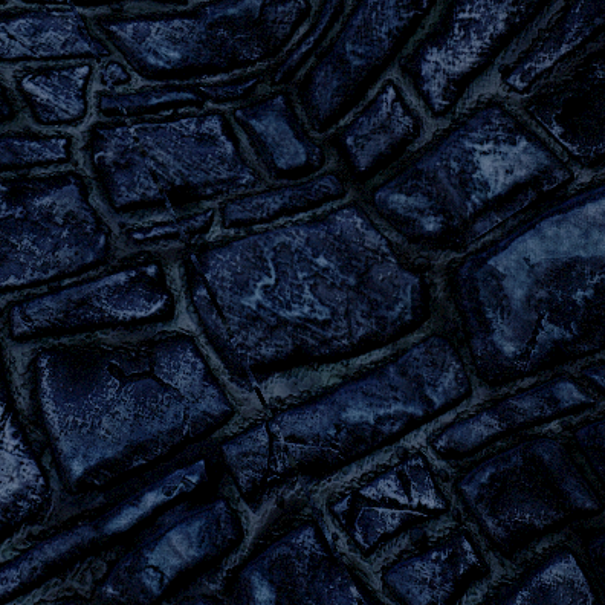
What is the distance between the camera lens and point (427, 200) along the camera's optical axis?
8.84 ft

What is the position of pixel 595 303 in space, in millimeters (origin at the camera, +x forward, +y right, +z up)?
(2273, 1208, 17)

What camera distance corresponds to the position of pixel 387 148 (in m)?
2.76

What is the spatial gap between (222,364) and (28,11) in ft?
7.45

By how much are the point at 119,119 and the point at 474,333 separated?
2.17m

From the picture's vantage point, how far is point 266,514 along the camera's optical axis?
6.70ft

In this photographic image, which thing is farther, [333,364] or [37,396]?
[333,364]

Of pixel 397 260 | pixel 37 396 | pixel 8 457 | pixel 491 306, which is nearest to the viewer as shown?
pixel 8 457

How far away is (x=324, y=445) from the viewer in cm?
227

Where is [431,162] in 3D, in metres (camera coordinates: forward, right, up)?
(2.61, 0.66, 0.74)

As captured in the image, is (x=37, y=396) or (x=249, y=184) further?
(x=249, y=184)

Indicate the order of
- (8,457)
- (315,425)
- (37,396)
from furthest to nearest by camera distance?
(315,425), (37,396), (8,457)

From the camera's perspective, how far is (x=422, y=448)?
8.23ft

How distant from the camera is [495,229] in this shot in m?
2.48

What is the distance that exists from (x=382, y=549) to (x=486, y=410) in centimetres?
88

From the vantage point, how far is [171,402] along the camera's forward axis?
202 cm

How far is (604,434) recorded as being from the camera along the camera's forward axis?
96.9 inches

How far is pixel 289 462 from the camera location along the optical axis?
2.17 m

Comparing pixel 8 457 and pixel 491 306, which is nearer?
pixel 8 457

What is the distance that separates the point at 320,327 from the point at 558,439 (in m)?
1.20

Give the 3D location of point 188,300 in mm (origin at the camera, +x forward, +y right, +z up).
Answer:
(2226, -534, 17)

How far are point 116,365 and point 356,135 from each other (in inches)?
73.2

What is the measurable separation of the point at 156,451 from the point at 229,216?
1.21 m
